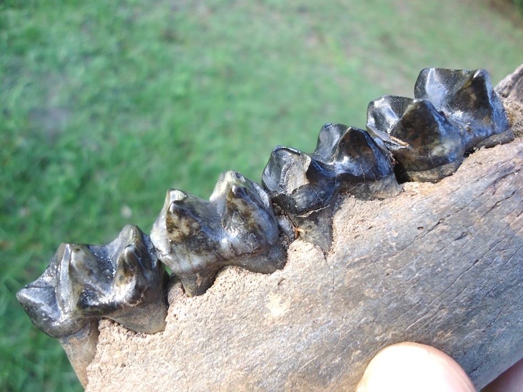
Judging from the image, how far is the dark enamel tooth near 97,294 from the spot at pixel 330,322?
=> approx. 39mm
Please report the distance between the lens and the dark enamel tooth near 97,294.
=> approx. 105mm
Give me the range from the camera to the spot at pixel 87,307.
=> approx. 106mm
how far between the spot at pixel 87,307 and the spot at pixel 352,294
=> approx. 44mm
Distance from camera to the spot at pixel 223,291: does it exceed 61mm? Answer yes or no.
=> yes
